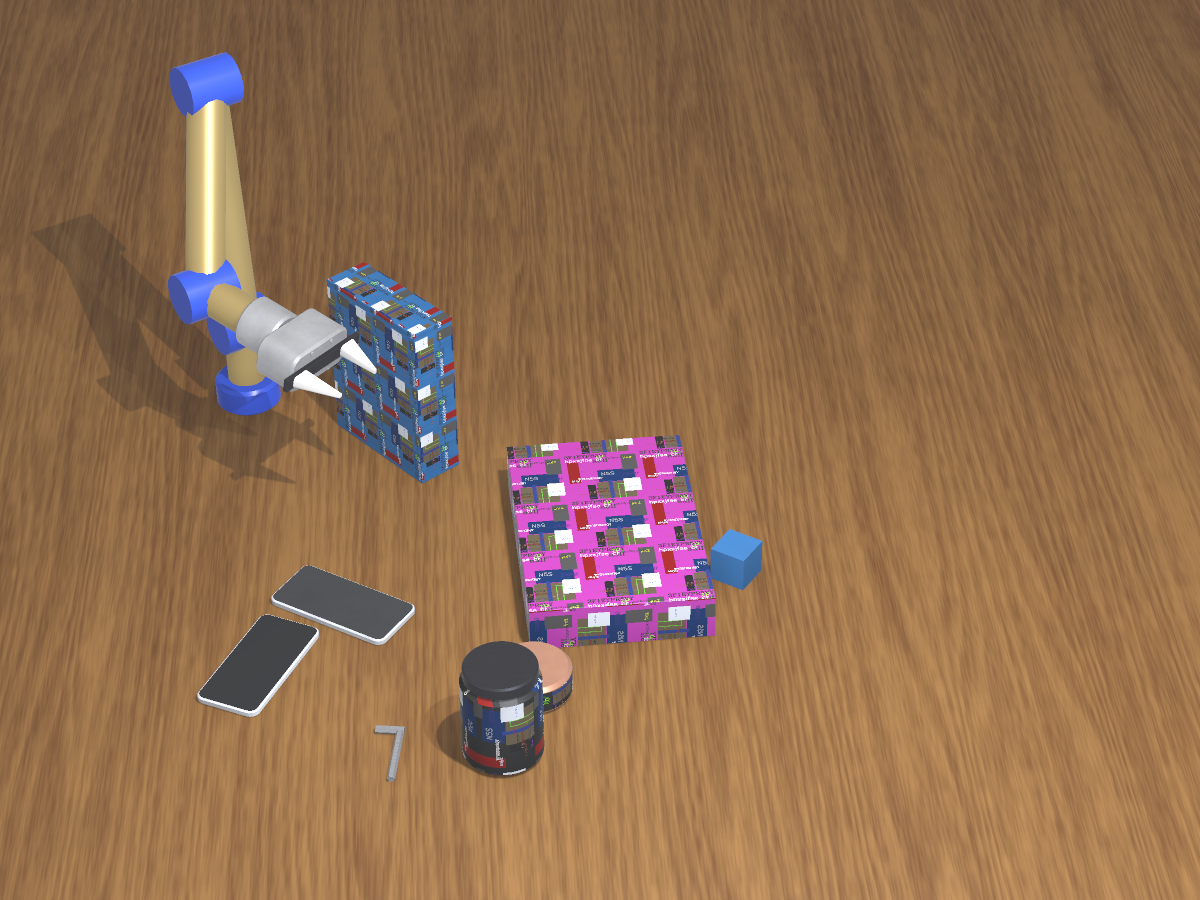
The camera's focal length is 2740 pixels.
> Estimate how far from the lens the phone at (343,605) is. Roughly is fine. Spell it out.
three hundred three centimetres
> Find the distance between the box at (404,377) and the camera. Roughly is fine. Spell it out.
three hundred fifteen centimetres
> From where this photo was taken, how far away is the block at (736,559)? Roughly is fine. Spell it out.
three hundred four centimetres
